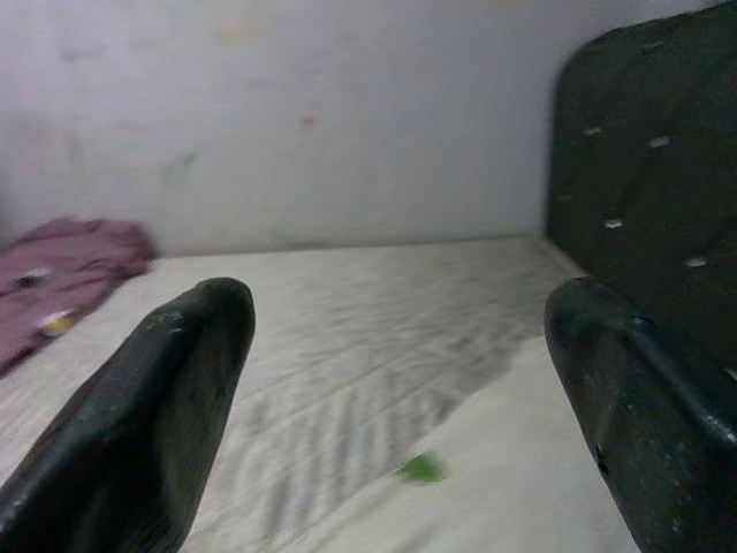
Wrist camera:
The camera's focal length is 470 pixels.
**For this image, determine the depth of the point at <427, 354>. Report lengths in millimetres. Digits only.**
885

**For this image, determine the depth of the point at <53, 354>. Report lengths in millimetres. Digits only.**
982

**For this image, determine the depth of the point at <502, 320>. Report lengths in millimetres. Digits only.**
980

**For this image, determine the depth of the point at <569, 361>. Report lengths in millimetres. Digits only.**
89

